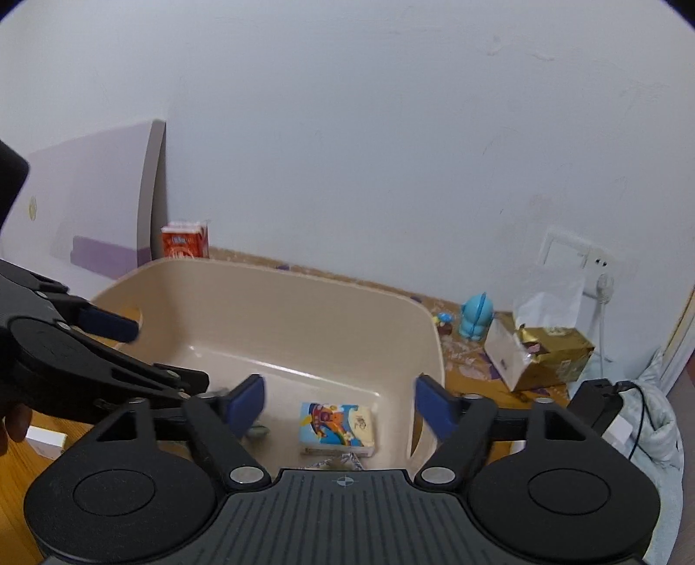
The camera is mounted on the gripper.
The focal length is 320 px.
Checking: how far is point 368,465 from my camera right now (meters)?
0.256 meters
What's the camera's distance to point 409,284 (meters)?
0.566 meters
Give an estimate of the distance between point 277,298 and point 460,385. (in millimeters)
236 millimeters
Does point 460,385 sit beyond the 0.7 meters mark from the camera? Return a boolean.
false
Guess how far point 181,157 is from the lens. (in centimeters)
59.0 centimeters
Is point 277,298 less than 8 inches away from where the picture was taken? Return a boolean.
false
